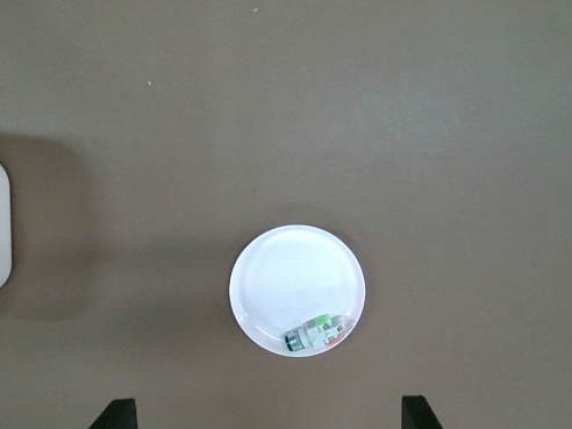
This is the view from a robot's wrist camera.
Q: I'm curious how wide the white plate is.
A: roughly 0.185 meters
